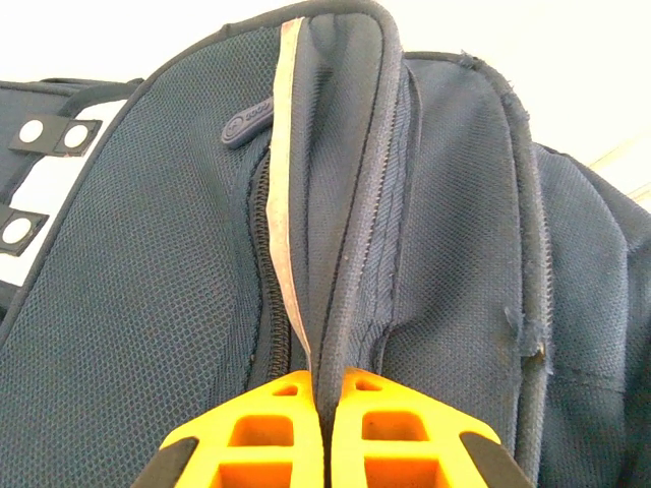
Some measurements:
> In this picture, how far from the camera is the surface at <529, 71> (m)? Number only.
0.586
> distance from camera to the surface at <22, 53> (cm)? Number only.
37.3
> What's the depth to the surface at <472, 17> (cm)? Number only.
60.4
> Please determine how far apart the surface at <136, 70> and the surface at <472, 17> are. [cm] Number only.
49.5
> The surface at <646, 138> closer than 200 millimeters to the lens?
no
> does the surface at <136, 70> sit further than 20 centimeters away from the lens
yes
